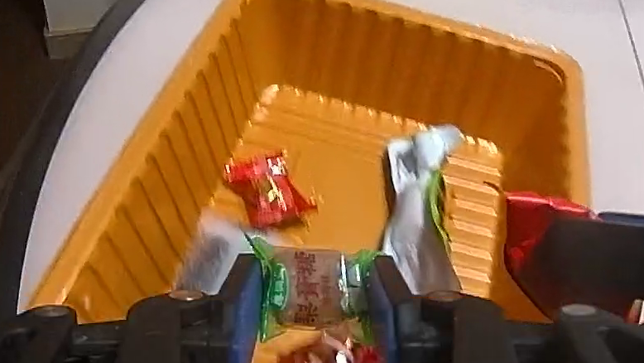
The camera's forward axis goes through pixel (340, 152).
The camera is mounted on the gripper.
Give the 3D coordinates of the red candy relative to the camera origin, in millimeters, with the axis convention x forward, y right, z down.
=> (319, -25, 37)
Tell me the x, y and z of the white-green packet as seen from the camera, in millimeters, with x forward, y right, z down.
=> (307, 52, 45)
